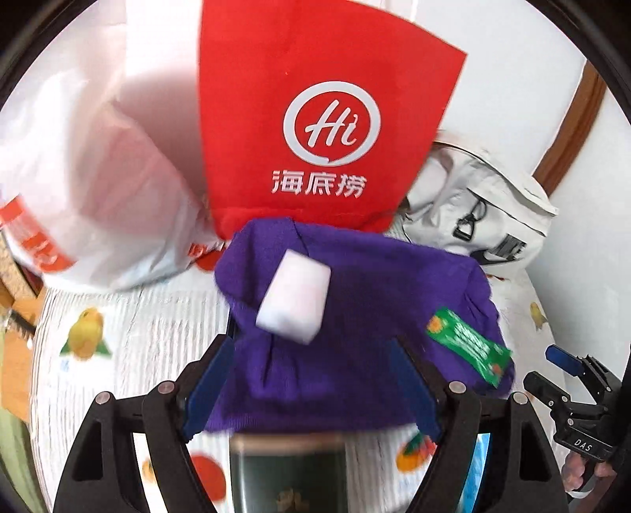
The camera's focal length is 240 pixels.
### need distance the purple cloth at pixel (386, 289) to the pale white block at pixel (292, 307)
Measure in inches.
5.3 in

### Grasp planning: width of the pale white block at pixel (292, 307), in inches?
2.2 in

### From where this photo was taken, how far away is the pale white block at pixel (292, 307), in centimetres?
20.0 cm

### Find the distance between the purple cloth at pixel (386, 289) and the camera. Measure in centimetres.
28.4 cm

